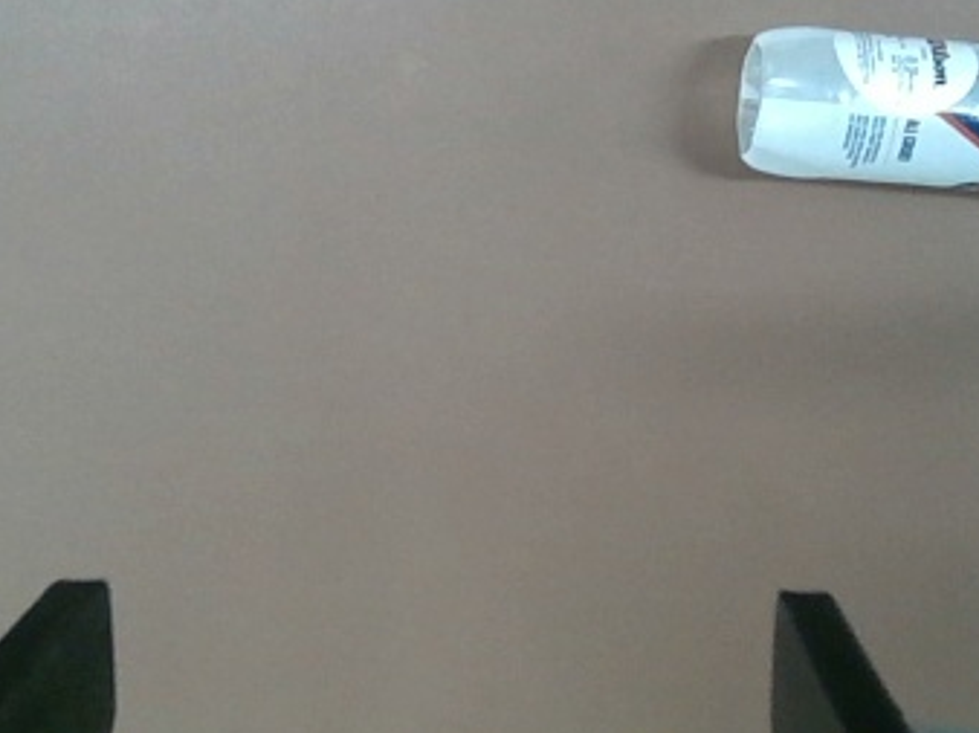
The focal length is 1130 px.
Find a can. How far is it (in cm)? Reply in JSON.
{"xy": [971, 114], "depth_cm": 53.2}
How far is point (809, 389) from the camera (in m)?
0.634
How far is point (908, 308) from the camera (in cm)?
62.5
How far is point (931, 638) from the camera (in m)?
0.657
